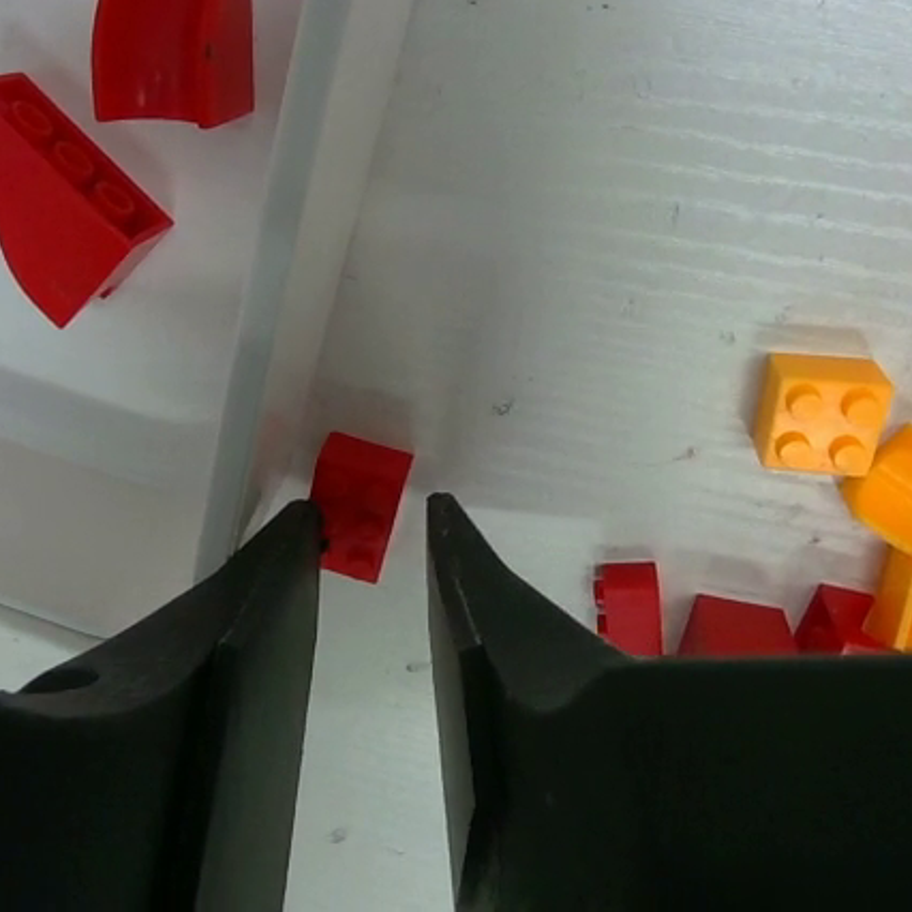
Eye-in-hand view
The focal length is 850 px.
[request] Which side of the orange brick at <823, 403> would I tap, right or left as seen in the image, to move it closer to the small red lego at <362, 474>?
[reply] right
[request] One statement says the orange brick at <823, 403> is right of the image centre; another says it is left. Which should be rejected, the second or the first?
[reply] the second
